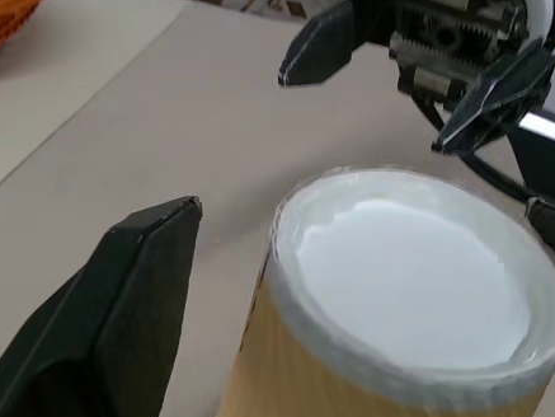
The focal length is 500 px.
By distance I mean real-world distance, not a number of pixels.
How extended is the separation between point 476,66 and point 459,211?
13.8cm

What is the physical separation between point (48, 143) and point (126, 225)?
322mm

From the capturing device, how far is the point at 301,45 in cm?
18.8

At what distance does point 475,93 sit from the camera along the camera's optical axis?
0.504 feet

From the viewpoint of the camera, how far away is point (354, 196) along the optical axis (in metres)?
0.10

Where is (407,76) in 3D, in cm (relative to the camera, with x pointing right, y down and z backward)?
(6.2, -6.3, -23.4)

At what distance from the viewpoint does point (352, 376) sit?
7.5 centimetres

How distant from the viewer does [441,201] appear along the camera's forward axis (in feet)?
0.33

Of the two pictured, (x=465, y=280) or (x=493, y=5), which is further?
(x=493, y=5)

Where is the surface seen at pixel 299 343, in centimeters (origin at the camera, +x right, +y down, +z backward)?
(0.4, 2.1, -8.0)

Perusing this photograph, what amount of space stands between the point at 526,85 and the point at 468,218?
0.09 metres

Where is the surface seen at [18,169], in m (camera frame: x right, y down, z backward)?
(-0.168, -0.026, -0.340)

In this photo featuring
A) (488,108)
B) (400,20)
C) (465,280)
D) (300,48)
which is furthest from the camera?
(400,20)

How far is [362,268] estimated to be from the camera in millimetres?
87

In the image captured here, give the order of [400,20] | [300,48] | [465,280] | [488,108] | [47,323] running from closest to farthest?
[47,323], [465,280], [488,108], [300,48], [400,20]

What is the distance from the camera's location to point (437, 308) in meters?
0.08

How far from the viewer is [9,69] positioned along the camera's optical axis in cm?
44.1

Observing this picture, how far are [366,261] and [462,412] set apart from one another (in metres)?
0.03

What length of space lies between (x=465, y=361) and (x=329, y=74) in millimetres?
155

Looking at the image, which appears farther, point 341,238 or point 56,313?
point 341,238

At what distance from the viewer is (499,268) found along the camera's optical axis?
86 mm

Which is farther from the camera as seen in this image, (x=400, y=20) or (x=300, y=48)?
(x=400, y=20)

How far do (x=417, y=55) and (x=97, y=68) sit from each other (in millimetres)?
340
